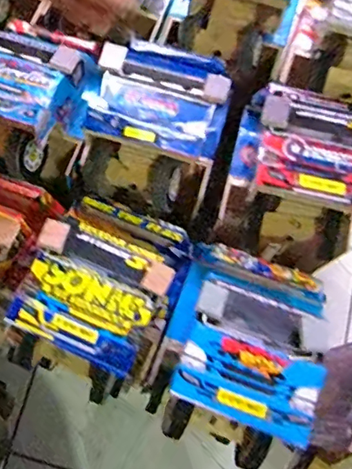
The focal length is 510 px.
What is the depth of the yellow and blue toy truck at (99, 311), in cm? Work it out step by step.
Edges: (168, 223), (89, 400)
Real span ~ 16.9 cm
Apparent span = sqrt((168 - 89)**2 + (400 - 223)**2) = 194 px
Depth = focal length * real span / apparent span = 510 * 16.9 / 194 = 44.4 cm
